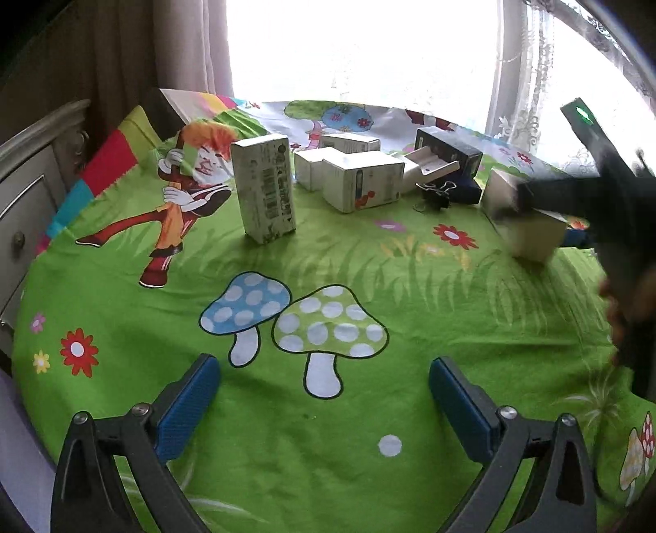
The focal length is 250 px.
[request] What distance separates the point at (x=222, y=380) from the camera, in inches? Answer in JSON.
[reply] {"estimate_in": 4.3}
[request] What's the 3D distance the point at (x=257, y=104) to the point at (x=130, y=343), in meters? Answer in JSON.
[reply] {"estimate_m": 0.519}
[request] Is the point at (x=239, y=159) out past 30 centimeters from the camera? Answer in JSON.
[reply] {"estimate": false}
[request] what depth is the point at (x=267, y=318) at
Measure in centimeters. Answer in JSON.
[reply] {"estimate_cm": 13.6}
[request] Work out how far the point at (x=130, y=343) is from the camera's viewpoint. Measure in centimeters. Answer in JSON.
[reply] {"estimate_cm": 11.5}
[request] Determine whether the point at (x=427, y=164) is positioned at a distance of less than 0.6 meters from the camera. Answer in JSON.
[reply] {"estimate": true}
